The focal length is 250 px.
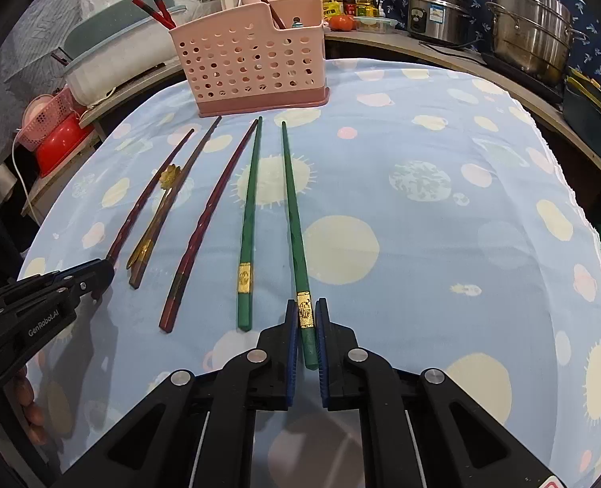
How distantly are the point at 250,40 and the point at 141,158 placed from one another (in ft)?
0.653

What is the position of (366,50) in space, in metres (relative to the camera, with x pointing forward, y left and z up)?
(0.593, -0.204, 0.620)

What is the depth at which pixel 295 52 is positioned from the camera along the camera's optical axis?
0.710ft

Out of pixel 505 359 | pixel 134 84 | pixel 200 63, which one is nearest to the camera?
pixel 505 359

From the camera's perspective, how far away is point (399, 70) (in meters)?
0.311

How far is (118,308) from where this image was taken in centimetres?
14.3

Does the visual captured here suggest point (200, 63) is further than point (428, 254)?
Yes

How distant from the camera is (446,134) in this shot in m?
0.204

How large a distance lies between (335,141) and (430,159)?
89 mm

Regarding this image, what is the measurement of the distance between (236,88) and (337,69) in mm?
181

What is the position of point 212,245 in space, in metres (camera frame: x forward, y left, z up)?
(0.165, 0.061, -0.001)

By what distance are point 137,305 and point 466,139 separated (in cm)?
32.7

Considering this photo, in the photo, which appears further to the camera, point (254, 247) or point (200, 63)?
point (200, 63)

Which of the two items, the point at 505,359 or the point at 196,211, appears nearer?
the point at 505,359

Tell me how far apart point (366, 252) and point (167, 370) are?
139 mm

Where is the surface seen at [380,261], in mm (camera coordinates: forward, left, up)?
(140, -47, -10)

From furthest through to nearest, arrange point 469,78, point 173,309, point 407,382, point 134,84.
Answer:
1. point 134,84
2. point 469,78
3. point 173,309
4. point 407,382

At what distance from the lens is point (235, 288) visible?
0.471ft

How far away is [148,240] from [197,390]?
153 millimetres

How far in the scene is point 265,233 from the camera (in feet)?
0.539

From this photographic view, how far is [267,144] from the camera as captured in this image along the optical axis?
22.7cm

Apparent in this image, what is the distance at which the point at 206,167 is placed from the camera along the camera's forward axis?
0.222m

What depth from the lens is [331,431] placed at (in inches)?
3.54
